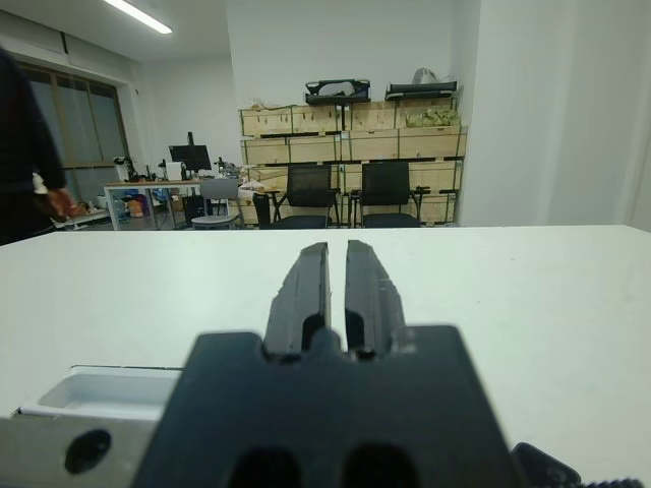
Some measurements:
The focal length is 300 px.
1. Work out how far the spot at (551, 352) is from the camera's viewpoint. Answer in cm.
24.0 cm
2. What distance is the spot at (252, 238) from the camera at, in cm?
62.4 cm
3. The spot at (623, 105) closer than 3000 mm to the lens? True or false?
true
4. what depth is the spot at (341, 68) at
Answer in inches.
112.2 in
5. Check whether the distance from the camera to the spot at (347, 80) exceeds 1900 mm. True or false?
true
